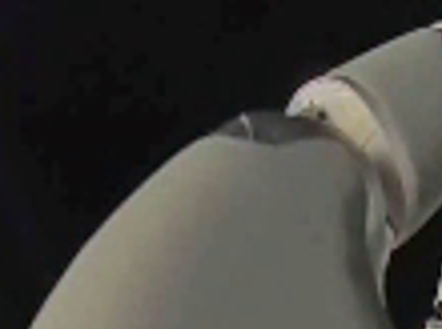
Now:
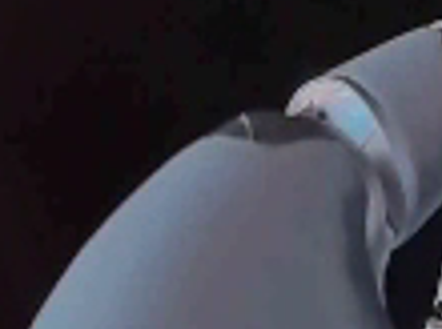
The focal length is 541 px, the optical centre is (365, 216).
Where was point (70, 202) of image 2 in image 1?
[80, 187]
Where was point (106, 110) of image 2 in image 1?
[114, 93]
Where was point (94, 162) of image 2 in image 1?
[103, 146]
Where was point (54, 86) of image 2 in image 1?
[61, 72]
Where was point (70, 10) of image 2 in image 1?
out of view
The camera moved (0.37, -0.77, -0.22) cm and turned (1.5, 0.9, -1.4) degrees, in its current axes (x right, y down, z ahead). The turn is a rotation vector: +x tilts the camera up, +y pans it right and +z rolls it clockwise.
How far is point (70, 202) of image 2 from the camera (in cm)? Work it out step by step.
Match in image 1: (80, 187)
Lens distortion: too large to triangulate
Depth by eye ≈ 63.6 cm
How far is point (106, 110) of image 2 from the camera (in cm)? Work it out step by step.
Match in image 1: (114, 93)
Lens distortion: too large to triangulate
Depth by eye ≈ 65.7 cm
